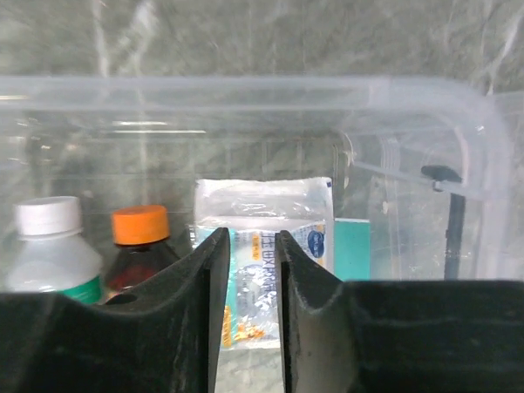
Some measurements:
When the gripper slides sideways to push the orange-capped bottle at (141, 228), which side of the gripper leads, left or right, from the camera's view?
left
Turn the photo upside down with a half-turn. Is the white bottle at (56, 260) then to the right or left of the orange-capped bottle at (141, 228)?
right
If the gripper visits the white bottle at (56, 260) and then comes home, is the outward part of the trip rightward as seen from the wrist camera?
no
